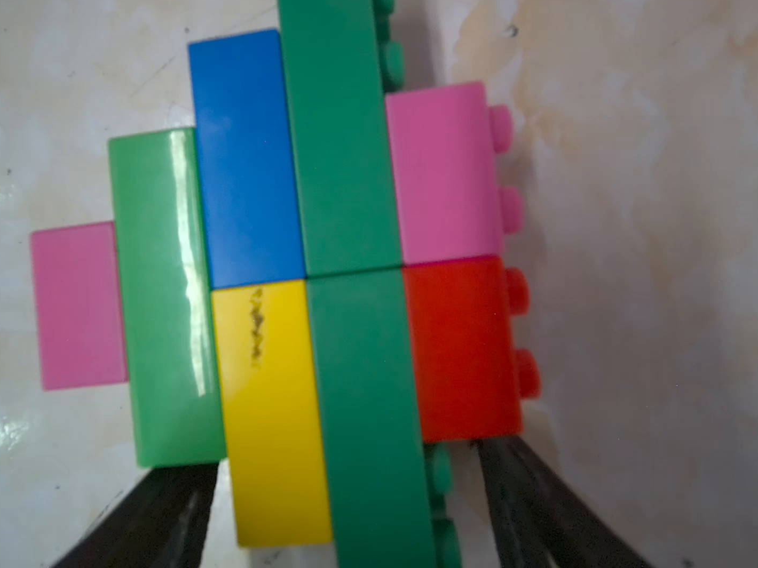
Operator: To retreat from the green brick at (155, 184), should a gripper at the image's centre head right or left in the picture?
Robot: right
Operator: Assuming x increases rightward, does the green brick at (155, 184) have a larger x-coordinate than the image's centre pixel?
Robot: no
